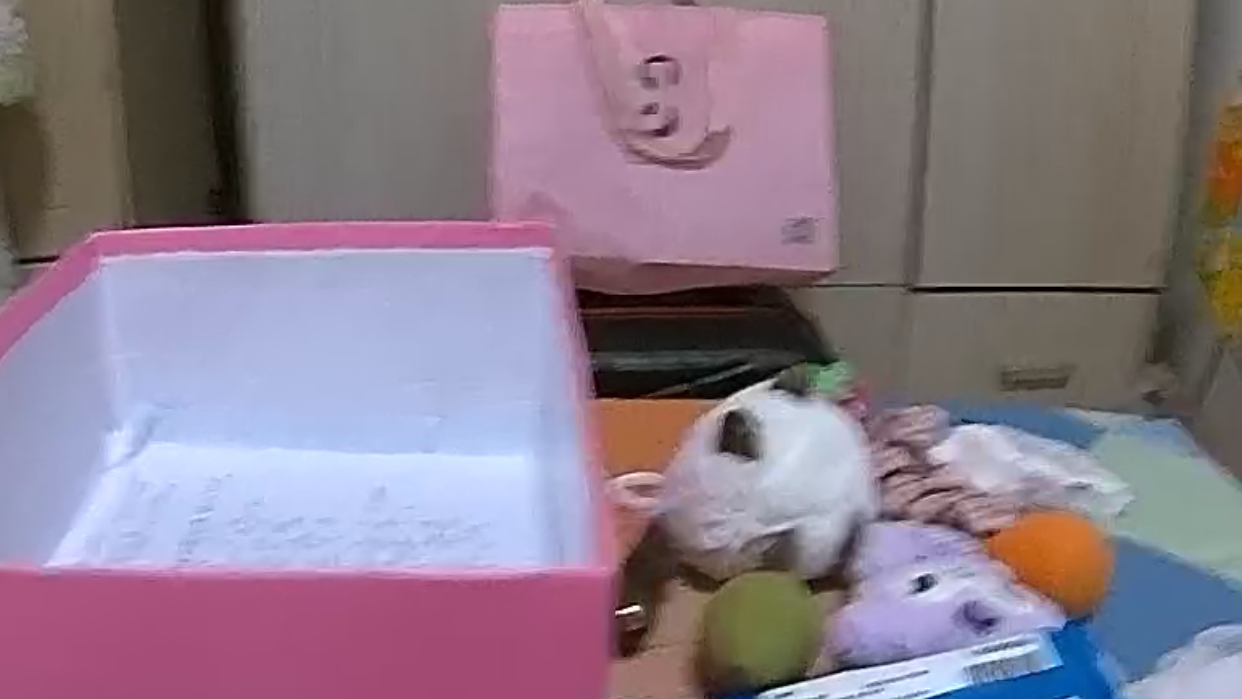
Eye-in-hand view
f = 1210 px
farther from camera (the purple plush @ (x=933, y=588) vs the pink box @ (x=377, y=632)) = purple plush
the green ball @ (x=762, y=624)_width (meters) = 0.038
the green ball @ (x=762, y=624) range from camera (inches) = 14.2
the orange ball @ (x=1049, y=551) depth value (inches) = 15.8
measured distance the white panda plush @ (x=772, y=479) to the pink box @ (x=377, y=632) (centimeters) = 20.9
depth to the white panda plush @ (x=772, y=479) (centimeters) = 41.0
